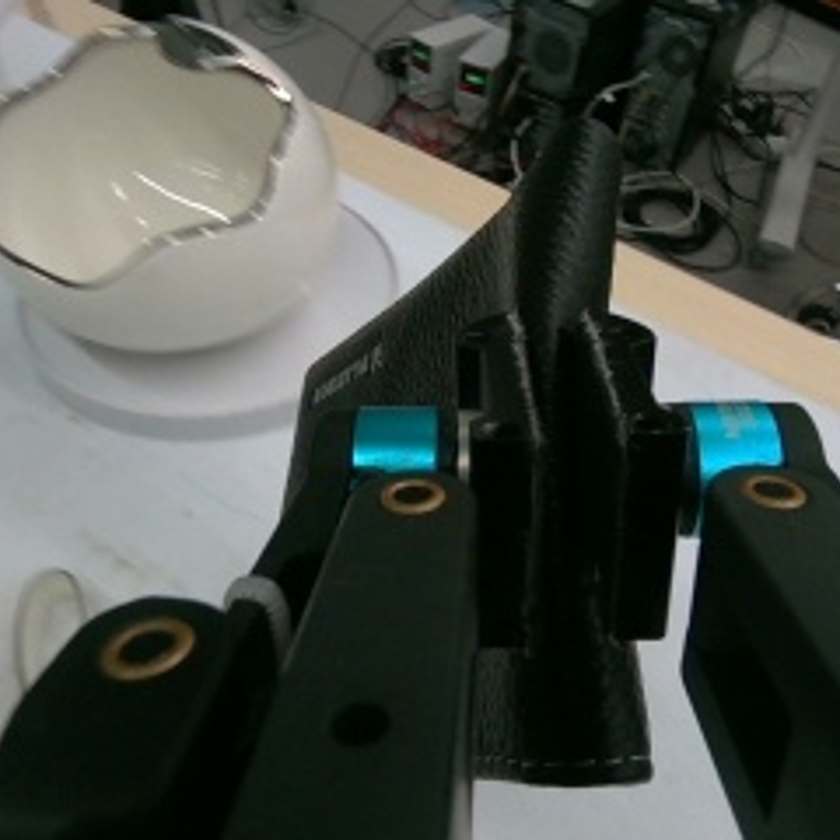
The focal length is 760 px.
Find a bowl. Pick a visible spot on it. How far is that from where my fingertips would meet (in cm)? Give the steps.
Where the fingertips would meet: at (545, 463), depth ~ 11.2 cm
Bowl: at (148, 194), depth ~ 31.3 cm
Forward = object depth - fingertip depth = 31.3 - 11.2 = 20.1 cm
Right of the fingertips ~ -14.8 cm
Down from the fingertips ~ -9.9 cm
Distance = sqrt(forward**2 + right**2 + down**2) = sqrt(20.1**2 + (-14.8)**2 + (-9.9)**2) = 26.9 cm
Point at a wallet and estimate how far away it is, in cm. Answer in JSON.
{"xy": [568, 264], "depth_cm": 14.0}
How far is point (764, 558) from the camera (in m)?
0.065
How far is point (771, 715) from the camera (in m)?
0.068
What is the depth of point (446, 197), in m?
0.458
